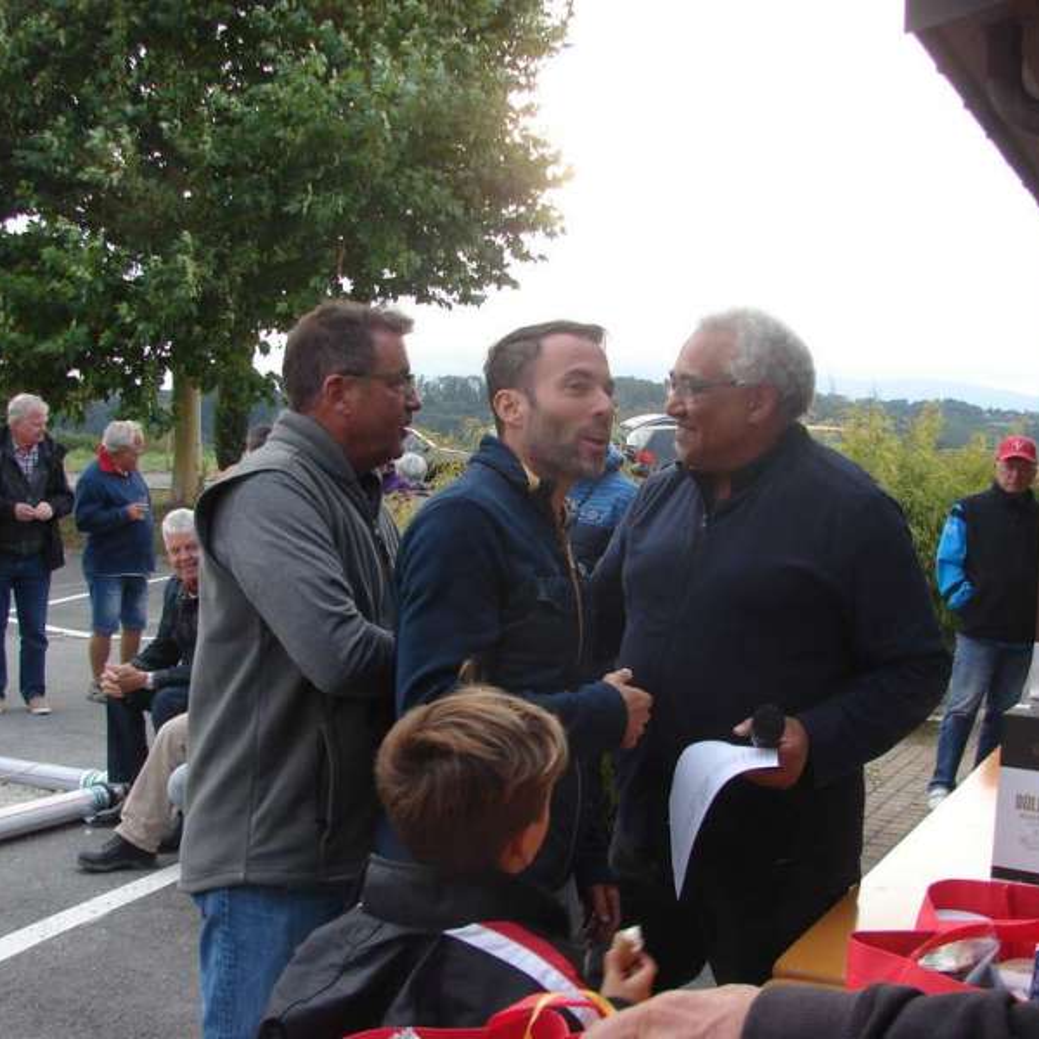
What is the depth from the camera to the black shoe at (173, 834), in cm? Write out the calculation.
Edge pixels: (181, 811), (159, 853)
True size parallel to the image plane ≈ 19.6 cm
Apparent size = √((181 - 159)² + (853 - 811)²) = 47 px
Focal length ≈ 1270 px
Distance from the camera = focal length · true size / apparent size = 1270 · 19.6 / 47 = 529.6 cm
